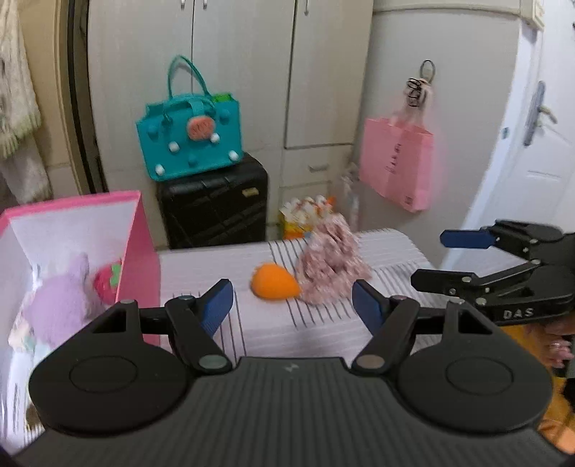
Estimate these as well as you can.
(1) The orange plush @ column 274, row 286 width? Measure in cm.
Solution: 4.9 cm
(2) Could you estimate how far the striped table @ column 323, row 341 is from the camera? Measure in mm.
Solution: 250 mm
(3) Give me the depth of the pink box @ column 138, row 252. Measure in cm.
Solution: 20.9 cm
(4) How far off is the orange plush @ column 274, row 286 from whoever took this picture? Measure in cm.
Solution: 27.2 cm
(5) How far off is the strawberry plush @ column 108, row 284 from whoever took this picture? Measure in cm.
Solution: 22.5 cm
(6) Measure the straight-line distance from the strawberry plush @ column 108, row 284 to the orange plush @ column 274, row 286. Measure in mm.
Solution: 177 mm
